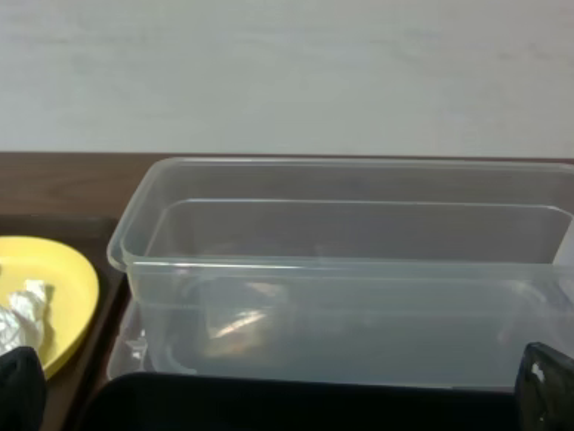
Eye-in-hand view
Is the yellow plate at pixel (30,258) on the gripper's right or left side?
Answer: left
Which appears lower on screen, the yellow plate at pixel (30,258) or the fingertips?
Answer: the fingertips
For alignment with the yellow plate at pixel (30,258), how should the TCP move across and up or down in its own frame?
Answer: left: 20.1 centimeters, then down: 12.7 centimeters
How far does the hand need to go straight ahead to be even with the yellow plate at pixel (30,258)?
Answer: 27.0 centimeters
